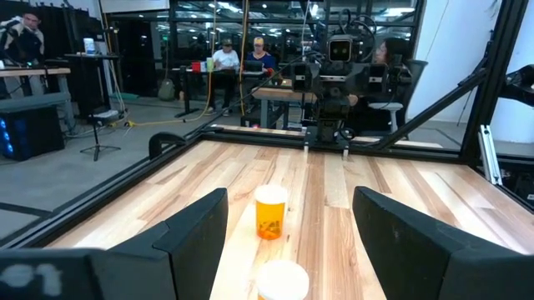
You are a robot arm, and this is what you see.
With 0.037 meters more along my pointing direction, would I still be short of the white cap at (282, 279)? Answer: Yes
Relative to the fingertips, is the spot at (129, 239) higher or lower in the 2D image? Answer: Lower
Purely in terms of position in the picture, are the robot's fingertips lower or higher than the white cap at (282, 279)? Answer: Higher
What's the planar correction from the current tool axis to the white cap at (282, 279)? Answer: 0.001 meters right, 0.125 meters down
